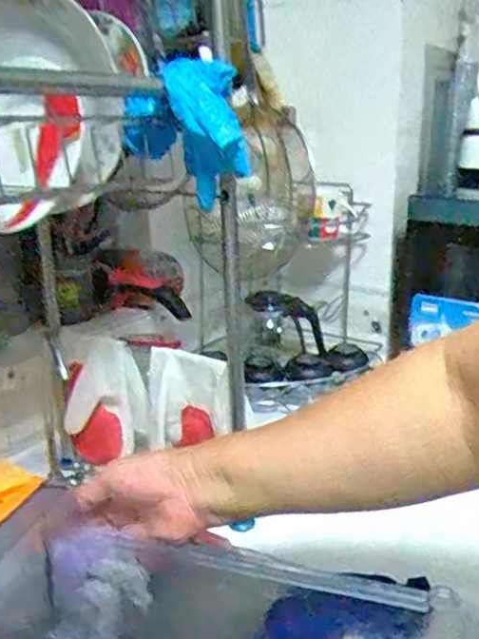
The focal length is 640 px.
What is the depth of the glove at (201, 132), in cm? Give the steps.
Edges: (202, 58), (203, 209)
True size ≈ 12.7 cm
Size in pixels = √((203 − 202)² + (209 − 58)²) = 151 px
Depth = focal length × true size / size in pixels = 640 × 12.7 / 151 = 53.8 cm
